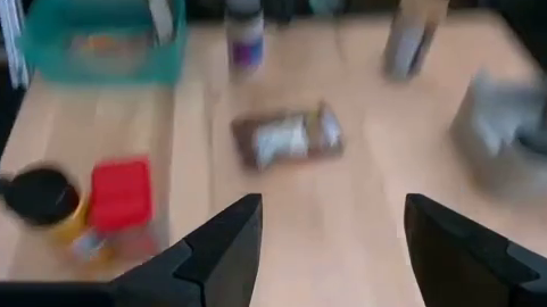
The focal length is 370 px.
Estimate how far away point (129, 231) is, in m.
0.298
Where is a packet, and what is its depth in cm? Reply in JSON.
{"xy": [287, 137], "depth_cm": 42.8}
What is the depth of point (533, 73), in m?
0.549
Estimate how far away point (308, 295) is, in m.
0.341
